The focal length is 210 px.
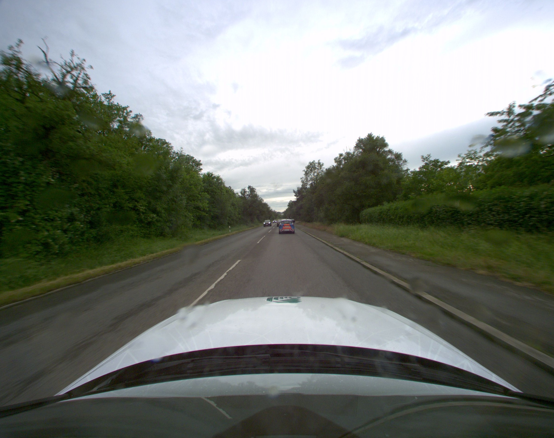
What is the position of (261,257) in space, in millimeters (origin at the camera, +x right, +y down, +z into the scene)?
(-785, 1585, 8465)

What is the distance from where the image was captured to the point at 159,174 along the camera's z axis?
629 inches

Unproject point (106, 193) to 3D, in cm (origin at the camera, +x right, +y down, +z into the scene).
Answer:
(-1030, -143, 1224)

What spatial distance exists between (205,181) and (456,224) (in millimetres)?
29980

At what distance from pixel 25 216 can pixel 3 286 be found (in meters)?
3.00

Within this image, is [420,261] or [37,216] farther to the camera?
[37,216]

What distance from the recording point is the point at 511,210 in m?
7.46

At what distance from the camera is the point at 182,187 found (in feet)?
74.0

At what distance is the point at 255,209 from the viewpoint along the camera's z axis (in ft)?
218

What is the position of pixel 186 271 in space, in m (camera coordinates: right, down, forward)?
(-3.10, 1.74, 6.78)

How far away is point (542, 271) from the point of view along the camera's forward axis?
4.65 m

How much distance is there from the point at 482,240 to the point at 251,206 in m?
51.6

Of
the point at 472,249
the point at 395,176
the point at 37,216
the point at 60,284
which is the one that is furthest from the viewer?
the point at 395,176

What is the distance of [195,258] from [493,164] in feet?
50.5

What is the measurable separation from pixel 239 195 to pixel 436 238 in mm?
48628

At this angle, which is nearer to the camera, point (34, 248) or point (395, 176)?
point (34, 248)

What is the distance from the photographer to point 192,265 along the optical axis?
300 inches

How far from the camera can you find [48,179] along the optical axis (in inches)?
317

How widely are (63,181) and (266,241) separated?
10.7 meters

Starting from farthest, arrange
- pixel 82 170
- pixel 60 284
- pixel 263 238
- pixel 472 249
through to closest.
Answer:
pixel 263 238 > pixel 82 170 > pixel 472 249 > pixel 60 284

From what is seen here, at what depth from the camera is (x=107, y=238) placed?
39.2 ft

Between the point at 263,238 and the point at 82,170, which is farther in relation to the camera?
the point at 263,238

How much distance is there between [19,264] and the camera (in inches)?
264
